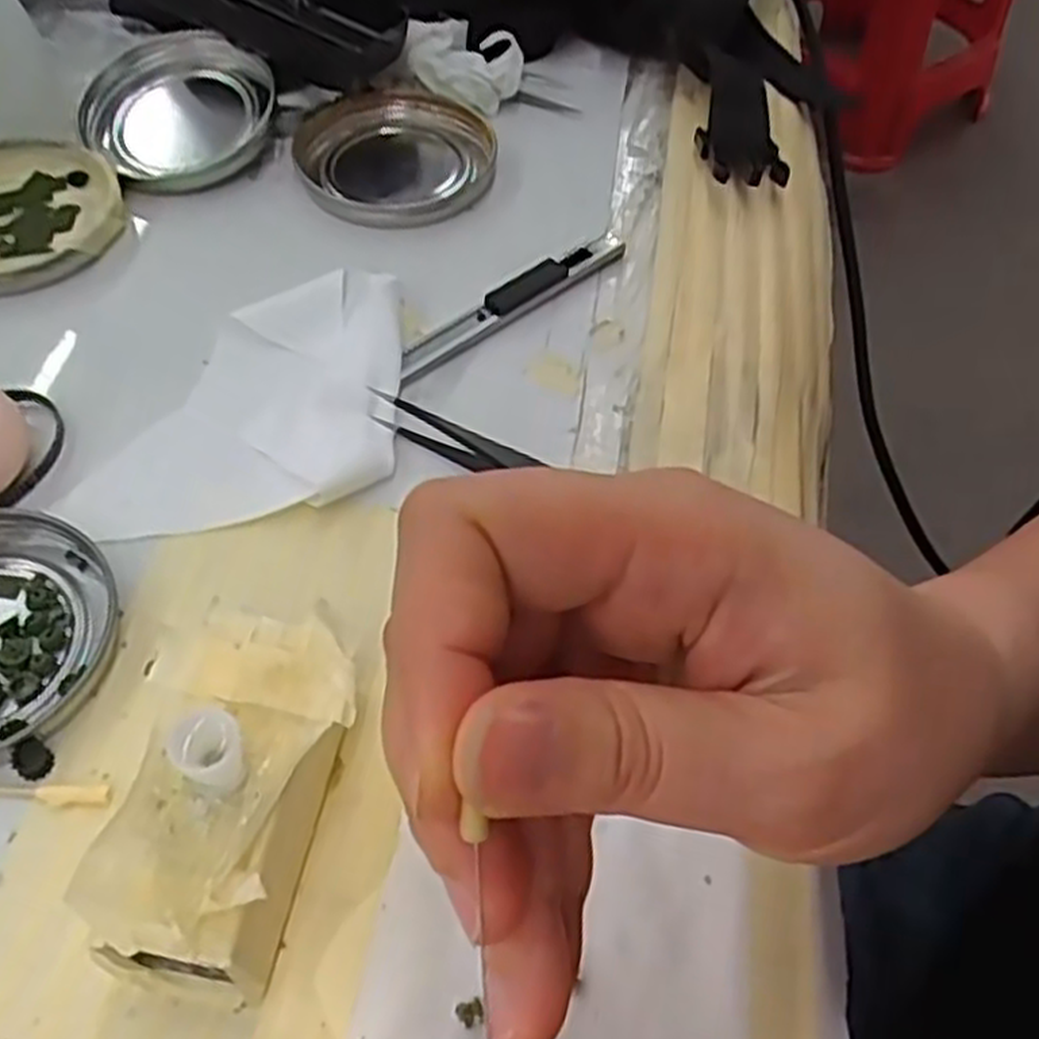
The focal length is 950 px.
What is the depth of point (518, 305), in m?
0.335
